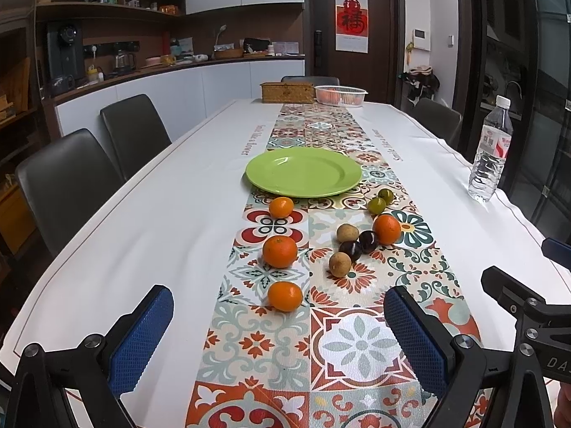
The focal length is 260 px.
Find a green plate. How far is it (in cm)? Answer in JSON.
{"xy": [301, 173], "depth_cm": 50.1}
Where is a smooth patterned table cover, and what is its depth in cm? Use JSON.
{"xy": [301, 387], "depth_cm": 18.1}
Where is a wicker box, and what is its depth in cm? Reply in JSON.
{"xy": [275, 91], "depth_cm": 115.5}
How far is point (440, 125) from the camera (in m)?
0.790
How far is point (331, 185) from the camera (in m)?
0.455
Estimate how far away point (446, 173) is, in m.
0.523
